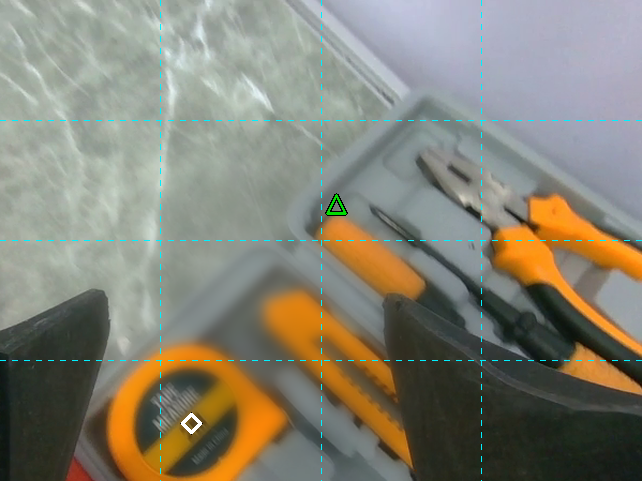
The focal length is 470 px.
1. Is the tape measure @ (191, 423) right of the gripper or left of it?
I'm going with left.
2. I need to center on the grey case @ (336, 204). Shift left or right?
The grey case @ (336, 204)? right.
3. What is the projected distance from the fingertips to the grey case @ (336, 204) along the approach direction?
The grey case @ (336, 204): 8.5 cm.
